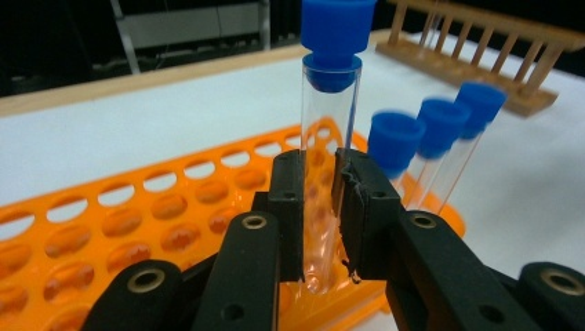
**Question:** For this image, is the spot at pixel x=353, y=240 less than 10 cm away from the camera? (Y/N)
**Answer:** Y

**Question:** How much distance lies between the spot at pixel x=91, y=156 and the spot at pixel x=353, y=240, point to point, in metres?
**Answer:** About 0.263 m, straight-line.

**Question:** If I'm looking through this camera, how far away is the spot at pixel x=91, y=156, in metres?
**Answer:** Maybe 0.257 m.

